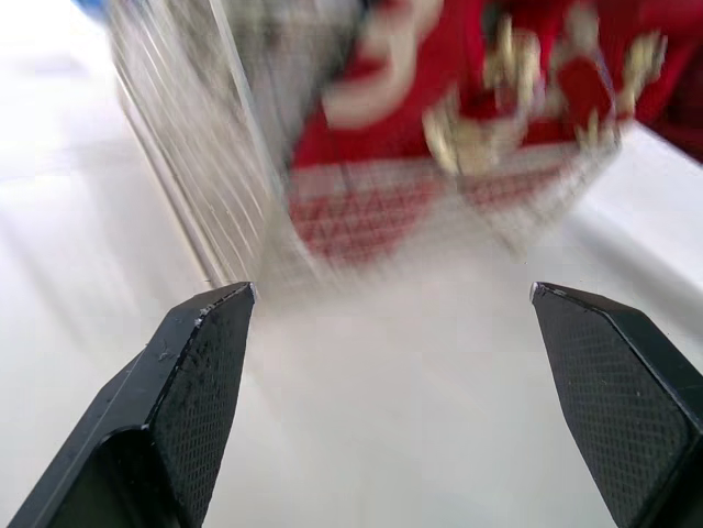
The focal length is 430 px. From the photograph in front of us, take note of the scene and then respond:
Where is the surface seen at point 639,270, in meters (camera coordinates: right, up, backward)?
(0.209, -0.005, -0.317)

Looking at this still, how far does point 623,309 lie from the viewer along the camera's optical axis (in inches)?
2.95

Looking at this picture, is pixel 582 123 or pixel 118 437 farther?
pixel 582 123

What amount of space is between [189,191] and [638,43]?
0.22m

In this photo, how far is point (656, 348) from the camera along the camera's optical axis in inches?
2.59

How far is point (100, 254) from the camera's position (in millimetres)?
189

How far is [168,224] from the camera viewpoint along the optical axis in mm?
208

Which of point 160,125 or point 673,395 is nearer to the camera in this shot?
point 673,395

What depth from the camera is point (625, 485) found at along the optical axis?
0.221 ft

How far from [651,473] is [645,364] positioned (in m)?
0.01

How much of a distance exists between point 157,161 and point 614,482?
0.24m

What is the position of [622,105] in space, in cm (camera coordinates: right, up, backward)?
(12.2, 7.2, -19.7)

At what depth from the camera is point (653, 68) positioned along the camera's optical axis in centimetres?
19.0

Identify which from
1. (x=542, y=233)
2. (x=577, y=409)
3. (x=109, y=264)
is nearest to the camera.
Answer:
(x=577, y=409)

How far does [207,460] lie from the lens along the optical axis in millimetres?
70

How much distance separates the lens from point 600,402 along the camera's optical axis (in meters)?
0.07

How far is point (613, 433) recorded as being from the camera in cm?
7.0

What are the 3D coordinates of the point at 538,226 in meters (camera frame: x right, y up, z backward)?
(0.129, 0.026, -0.304)

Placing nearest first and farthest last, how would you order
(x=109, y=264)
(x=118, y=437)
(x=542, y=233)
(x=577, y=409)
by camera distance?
(x=118, y=437) → (x=577, y=409) → (x=109, y=264) → (x=542, y=233)

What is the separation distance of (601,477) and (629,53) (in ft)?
0.61

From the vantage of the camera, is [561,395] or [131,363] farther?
[561,395]

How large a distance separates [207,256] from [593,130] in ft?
0.64

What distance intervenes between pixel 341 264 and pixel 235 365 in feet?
0.42
